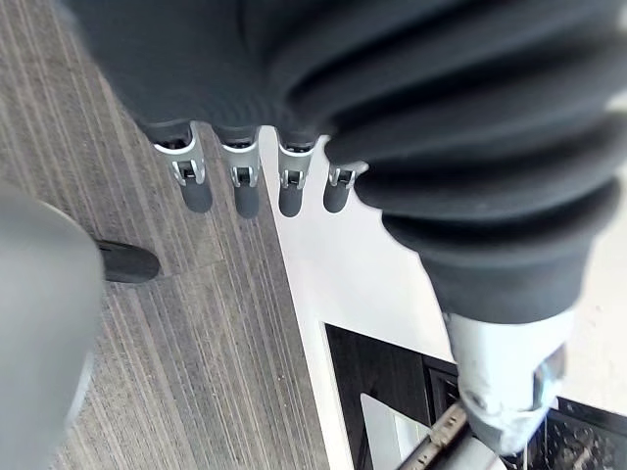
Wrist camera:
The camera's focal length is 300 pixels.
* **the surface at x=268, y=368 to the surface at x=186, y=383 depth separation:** 114 mm
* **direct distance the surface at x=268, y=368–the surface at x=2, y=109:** 639 mm
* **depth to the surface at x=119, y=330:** 501 mm
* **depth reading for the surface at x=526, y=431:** 79 mm
